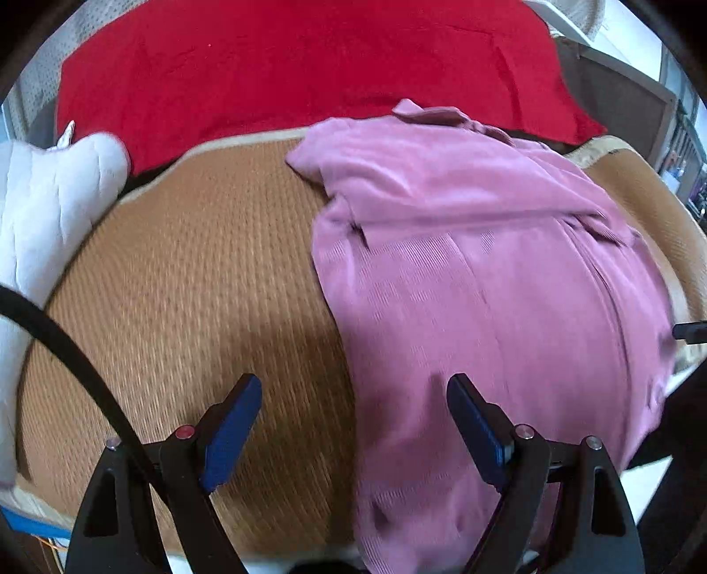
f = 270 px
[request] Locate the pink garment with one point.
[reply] (486, 287)
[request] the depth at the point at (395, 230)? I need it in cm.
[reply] 17.8 centimetres
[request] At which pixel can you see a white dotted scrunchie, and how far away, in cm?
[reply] I don't see the white dotted scrunchie anywhere in the frame.
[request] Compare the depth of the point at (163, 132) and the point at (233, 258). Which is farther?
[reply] the point at (163, 132)
